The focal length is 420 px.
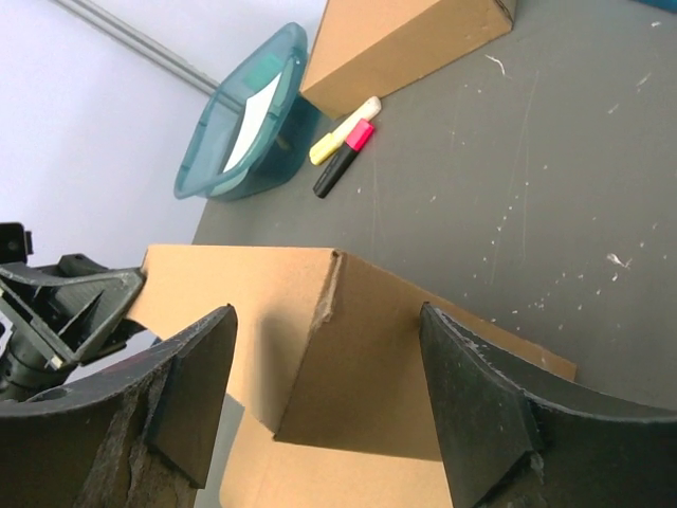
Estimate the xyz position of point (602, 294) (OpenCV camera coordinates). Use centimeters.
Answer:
(15.1, 2.1, 23.4)

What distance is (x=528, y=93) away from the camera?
328 mm

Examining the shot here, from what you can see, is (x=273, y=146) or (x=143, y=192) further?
(x=143, y=192)

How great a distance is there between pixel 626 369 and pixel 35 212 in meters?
0.872

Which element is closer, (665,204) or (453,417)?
(453,417)

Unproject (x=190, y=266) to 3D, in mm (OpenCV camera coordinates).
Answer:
(-85, 5, 239)

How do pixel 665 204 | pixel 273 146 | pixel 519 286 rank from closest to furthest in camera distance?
pixel 665 204 < pixel 519 286 < pixel 273 146

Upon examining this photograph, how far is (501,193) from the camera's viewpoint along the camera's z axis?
31.2 cm

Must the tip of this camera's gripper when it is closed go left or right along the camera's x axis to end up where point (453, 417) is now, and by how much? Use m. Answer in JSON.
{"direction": "right", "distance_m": 0.034}

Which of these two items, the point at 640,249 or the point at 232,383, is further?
the point at 640,249

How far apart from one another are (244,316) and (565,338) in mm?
188

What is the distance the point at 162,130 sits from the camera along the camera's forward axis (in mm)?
865

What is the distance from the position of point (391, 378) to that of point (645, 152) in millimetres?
217

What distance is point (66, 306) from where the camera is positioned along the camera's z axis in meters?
0.325

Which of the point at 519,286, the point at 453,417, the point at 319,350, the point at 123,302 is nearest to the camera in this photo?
the point at 453,417

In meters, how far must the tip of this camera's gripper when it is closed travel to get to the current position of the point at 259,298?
0.030

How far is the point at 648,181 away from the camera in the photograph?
0.777 ft

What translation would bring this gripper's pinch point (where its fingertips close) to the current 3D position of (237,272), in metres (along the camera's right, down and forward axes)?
(-0.041, -0.014, 0.037)

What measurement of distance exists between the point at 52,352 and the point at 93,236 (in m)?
0.542

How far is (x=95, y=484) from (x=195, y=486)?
46 millimetres

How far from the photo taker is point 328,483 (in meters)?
0.340

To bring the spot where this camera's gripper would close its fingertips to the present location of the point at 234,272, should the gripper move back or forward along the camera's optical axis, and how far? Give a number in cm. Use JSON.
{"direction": "forward", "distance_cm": 4.0}

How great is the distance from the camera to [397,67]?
441 mm

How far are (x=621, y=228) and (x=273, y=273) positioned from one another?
0.679 ft

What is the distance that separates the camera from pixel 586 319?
237mm

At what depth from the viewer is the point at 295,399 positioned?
12.6cm

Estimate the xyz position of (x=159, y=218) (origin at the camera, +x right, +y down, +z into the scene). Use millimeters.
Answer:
(-371, -81, 855)
